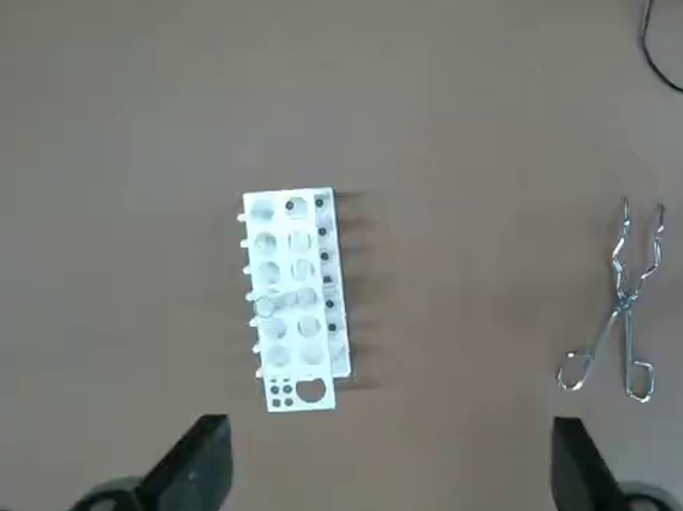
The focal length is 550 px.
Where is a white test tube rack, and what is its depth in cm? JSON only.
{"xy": [297, 300], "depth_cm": 53.8}
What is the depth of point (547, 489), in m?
0.657
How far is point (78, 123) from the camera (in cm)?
62.0
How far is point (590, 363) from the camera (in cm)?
63.3
